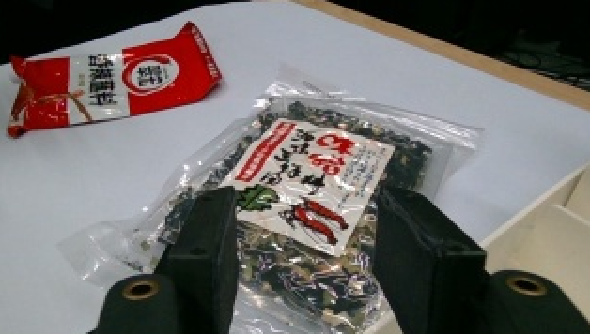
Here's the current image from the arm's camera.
(1) Pick the farther one: the spot at pixel <357, 160> or the spot at pixel <307, 271>. Answer in a sentence.
Solution: In terms of distance to the camera, between the spot at pixel <357, 160> and the spot at pixel <307, 271> the larger belongs to the spot at pixel <357, 160>.
(2) Verify: the spot at pixel <312, 128> has smaller depth from the camera than the spot at pixel <587, 192>.
Solution: no
(3) which is deeper the spot at pixel <442, 201> or the spot at pixel <577, 124>
Answer in a sentence.
Solution: Ranking the spot at pixel <442, 201> and the spot at pixel <577, 124> by depth, the farther comes out as the spot at pixel <577, 124>.
(4) What's the z-distance of the spot at pixel <286, 134> from the camera? Answer in a sentence.
Solution: From the lens, the spot at pixel <286, 134> is about 329 mm away.
(5) How long would a straight line from the spot at pixel <307, 271> to the spot at pixel <357, 160> be? Answer in a sentence.
Solution: In the real scene, the spot at pixel <307, 271> and the spot at pixel <357, 160> are separated by 104 mm, point to point.
